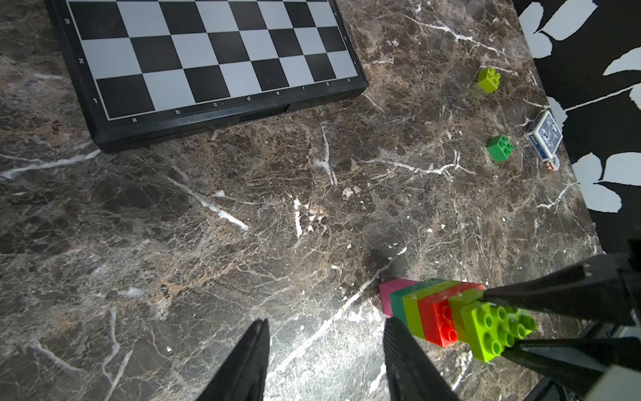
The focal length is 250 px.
the spot at pixel (223, 164) observed depth ... 0.246 metres
the spot at pixel (142, 0) to the spot at pixel (391, 40) straight line ... 0.327 metres
camera depth of the spot at pixel (575, 249) ... 0.502 metres
depth of the spot at pixel (288, 159) ... 0.276 metres
distance from camera to the spot at pixel (544, 66) ... 0.623 metres
camera-to-spot at pixel (142, 0) distance ... 0.210 metres
the spot at pixel (391, 40) range from camera ... 0.381 metres
